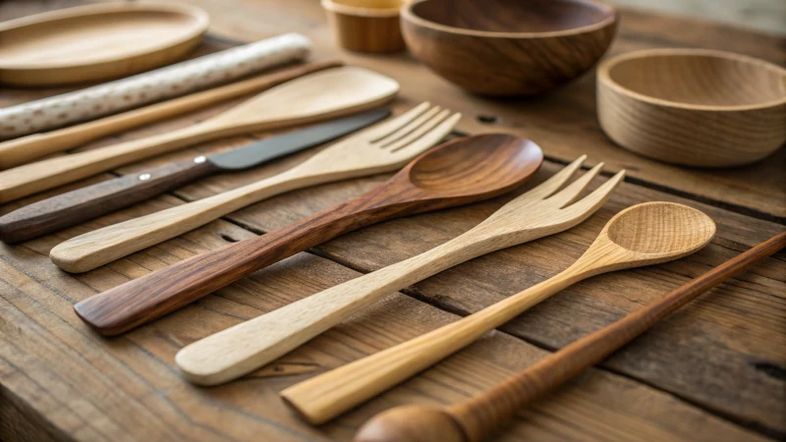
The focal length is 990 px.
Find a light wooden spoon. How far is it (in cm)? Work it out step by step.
Pixel: (437, 344)
Opposite edges: (305, 414), (702, 214)
Size in the image = sqrt((702 - 305)^2 + (414 - 214)^2) = 445 px
Physical size: about 16.1 cm
Depth = focal length * physical size / size in the image = 990 * 16.1 / 445 = 35.8 cm
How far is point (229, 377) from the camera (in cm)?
34.0
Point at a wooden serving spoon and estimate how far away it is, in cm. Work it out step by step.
Pixel: (377, 204)
Opposite edges: (83, 318), (534, 145)
Size in the image = sqrt((534 - 83)^2 + (318 - 145)^2) = 483 px
Physical size: about 20.5 cm
Depth = focal length * physical size / size in the image = 990 * 20.5 / 483 = 42.0 cm
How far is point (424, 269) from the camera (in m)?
0.39
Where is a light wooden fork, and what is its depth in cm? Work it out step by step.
Pixel: (391, 278)
Opposite edges: (183, 372), (623, 172)
Size in the image = sqrt((623 - 183)^2 + (372 - 172)^2) = 483 px
Physical size: about 17.8 cm
Depth = focal length * physical size / size in the image = 990 * 17.8 / 483 = 36.5 cm
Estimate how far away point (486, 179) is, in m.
0.46
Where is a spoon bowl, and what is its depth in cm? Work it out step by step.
Pixel: (477, 165)
Opposite edges: (409, 176), (542, 154)
Size in the image = sqrt((542 - 409)^2 + (176 - 154)^2) = 135 px
Physical size: about 6.3 cm
Depth = focal length * physical size / size in the image = 990 * 6.3 / 135 = 46.2 cm
